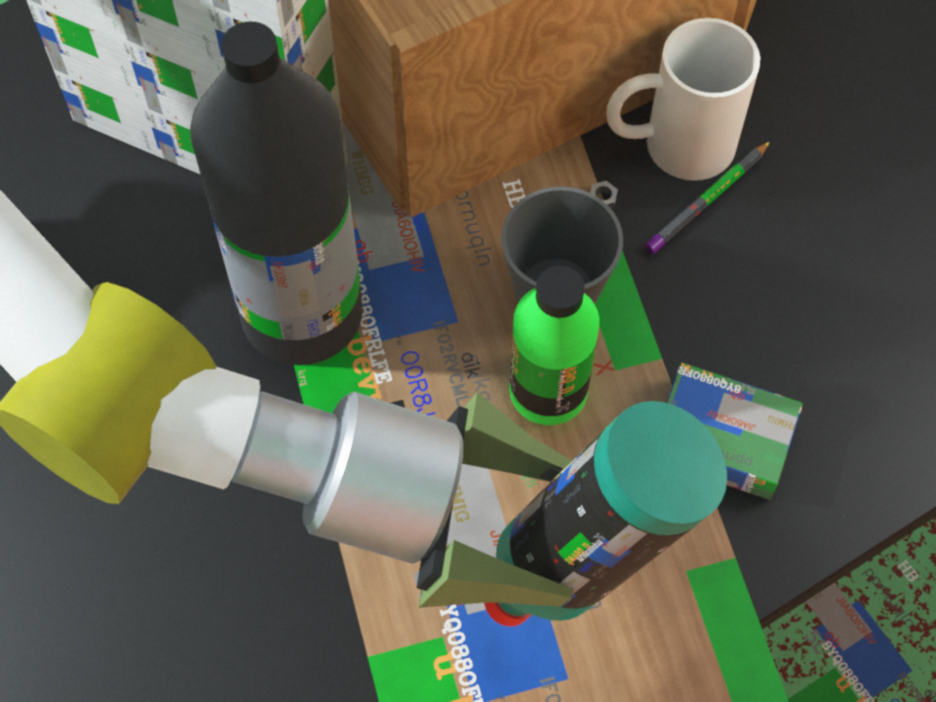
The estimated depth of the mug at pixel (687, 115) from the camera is 1.11 m.
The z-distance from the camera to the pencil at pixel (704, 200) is 1.16 m.
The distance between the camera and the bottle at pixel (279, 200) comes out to 0.92 m.
